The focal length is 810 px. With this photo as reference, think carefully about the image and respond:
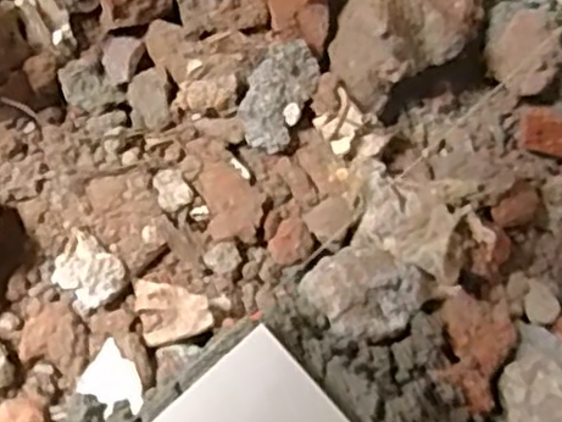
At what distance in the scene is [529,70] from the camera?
0.465 metres

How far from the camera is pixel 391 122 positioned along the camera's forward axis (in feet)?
1.555

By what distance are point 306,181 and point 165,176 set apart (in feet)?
0.258

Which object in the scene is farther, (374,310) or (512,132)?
(512,132)

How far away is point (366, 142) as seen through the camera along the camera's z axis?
1.466 feet

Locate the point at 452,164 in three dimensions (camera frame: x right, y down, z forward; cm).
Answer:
(9.8, -2.7, 46.1)

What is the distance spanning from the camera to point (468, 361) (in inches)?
16.92

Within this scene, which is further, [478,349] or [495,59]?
[495,59]

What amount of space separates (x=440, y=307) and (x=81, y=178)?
211 millimetres

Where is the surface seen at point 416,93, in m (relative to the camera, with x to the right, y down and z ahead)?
(0.081, -0.070, 0.483)

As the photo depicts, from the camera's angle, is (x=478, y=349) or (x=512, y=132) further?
(x=512, y=132)

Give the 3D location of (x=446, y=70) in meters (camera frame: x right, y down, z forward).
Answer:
(0.100, -0.085, 0.486)

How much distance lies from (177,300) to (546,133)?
0.228 meters

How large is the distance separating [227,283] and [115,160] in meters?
0.094

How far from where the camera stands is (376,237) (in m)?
0.437

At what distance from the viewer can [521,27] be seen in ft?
1.543

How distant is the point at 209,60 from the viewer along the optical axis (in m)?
0.450

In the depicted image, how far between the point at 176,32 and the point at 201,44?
0.74 inches

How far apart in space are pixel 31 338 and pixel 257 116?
0.170 m

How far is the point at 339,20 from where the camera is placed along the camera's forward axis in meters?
0.468

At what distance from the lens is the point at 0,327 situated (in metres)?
0.438
